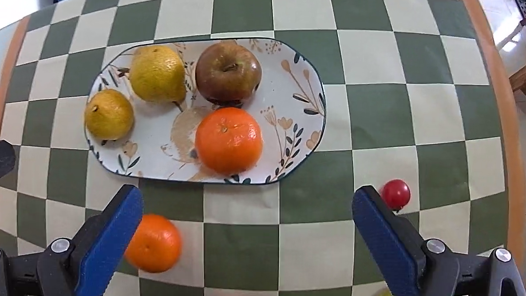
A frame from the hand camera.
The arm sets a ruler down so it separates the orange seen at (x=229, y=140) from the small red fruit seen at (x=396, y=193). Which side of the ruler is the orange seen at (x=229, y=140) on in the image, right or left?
left

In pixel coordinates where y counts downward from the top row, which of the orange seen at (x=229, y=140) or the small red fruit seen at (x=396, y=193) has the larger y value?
the small red fruit

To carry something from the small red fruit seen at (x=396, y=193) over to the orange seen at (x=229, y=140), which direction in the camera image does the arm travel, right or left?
left

